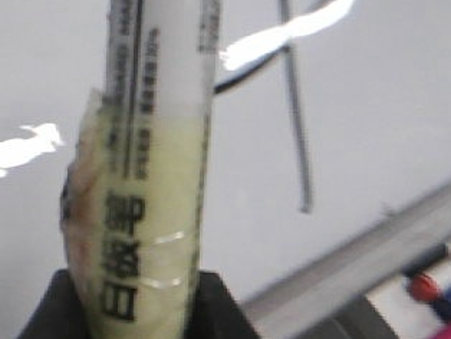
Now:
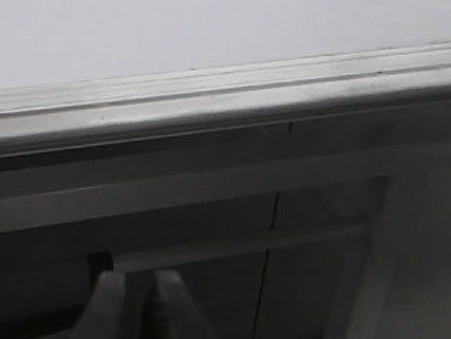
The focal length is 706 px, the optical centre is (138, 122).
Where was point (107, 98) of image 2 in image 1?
out of view
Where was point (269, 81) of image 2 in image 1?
out of view
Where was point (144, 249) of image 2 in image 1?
out of view
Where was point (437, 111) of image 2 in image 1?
out of view
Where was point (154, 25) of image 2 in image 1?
out of view
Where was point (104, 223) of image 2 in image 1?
out of view
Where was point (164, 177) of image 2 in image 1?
out of view
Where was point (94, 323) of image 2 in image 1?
on the gripper
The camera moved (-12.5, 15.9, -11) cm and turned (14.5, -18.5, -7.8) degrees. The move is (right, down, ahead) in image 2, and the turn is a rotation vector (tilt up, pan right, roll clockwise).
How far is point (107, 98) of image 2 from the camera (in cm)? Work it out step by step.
Match in image 1: out of view, so can't triangulate
Estimated depth: about 24.5 cm
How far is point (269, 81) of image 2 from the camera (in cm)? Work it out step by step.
Match in image 1: out of view, so can't triangulate
Estimated depth: about 25.9 cm
